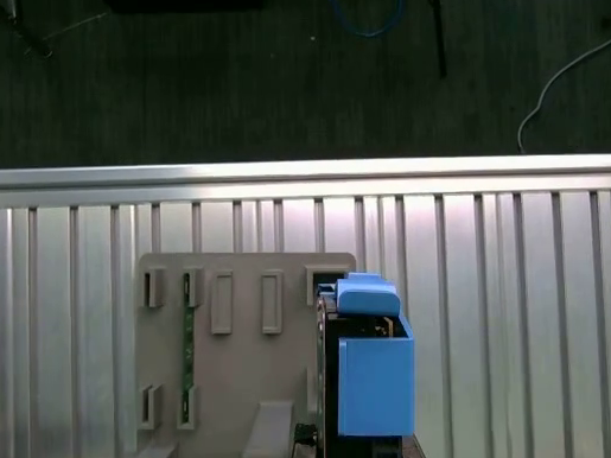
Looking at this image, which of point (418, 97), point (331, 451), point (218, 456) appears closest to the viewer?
point (331, 451)

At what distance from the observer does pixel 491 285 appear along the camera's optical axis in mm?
455

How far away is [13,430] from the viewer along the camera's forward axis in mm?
448

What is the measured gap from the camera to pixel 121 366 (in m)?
0.451

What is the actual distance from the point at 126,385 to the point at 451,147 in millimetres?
1099

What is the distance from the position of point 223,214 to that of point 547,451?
39.5 centimetres

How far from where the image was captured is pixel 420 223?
0.460 meters

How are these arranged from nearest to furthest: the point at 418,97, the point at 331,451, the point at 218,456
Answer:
the point at 331,451
the point at 218,456
the point at 418,97

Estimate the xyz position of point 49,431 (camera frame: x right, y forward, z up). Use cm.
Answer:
(-24.4, 44.7, -19.3)

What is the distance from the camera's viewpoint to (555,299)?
0.453m

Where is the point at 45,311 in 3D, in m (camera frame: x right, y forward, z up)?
(-0.249, 0.456, -0.079)

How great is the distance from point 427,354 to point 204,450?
0.758 feet

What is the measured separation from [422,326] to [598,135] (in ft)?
3.864

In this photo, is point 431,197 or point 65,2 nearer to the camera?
point 431,197

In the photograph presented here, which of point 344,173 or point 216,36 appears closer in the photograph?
point 344,173

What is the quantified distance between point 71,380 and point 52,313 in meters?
0.066

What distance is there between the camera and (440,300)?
45.4 cm

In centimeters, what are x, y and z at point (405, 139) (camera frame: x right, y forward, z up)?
(27.8, 130.3, 24.9)

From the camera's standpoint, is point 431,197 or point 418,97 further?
point 418,97

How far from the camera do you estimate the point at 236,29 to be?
1329 mm

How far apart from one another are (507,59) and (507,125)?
190mm

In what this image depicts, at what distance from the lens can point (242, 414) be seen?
43.9 cm

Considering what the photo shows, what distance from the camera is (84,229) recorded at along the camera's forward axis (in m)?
0.461
